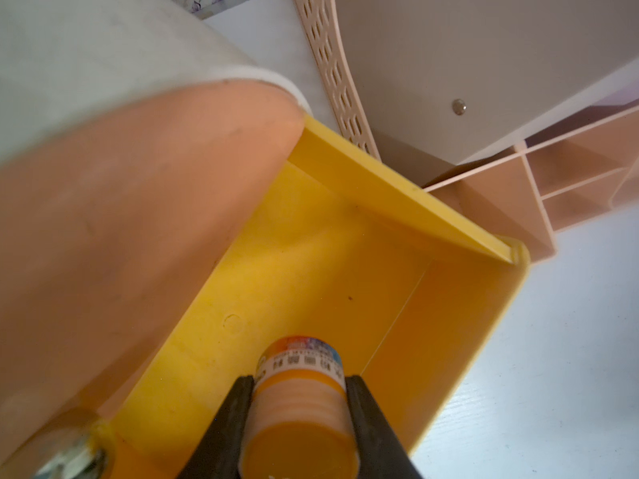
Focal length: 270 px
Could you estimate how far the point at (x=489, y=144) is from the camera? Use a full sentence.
The estimated depth of the point at (x=489, y=144) from the camera is 150 mm.
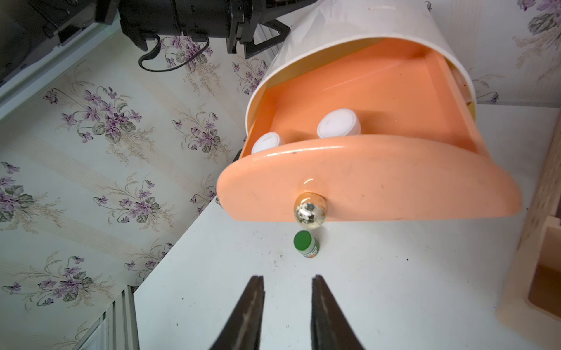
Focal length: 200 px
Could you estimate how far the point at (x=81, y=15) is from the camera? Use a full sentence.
The estimated depth of the point at (x=81, y=15) from the camera is 166 mm.
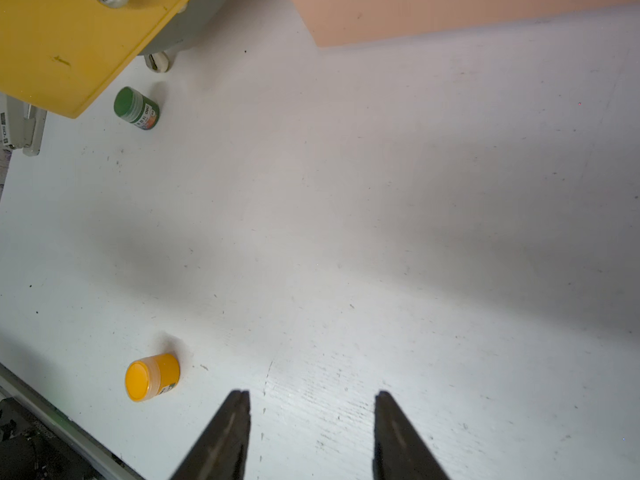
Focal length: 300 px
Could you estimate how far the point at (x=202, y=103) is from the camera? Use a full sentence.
The estimated depth of the point at (x=202, y=103) from the camera is 313 mm.
